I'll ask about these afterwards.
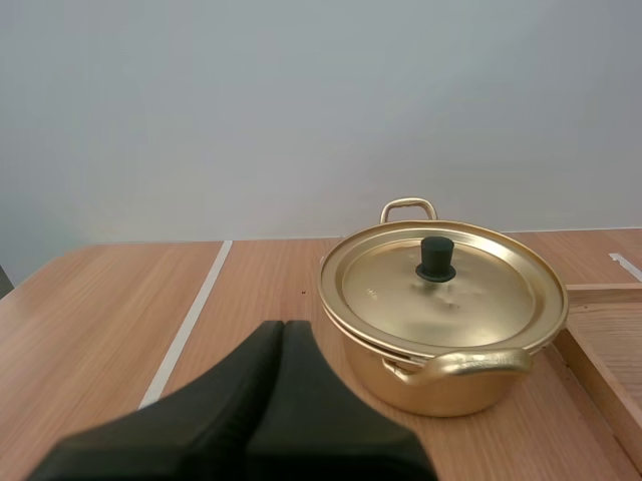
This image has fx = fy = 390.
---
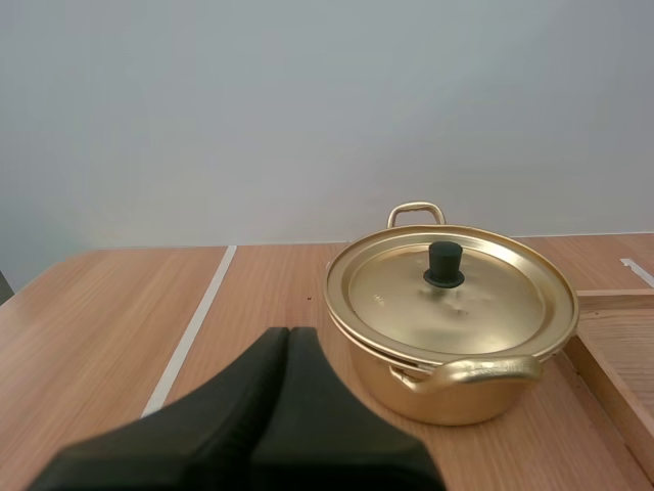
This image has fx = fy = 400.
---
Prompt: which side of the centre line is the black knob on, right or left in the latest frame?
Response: right

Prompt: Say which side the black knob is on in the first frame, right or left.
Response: right

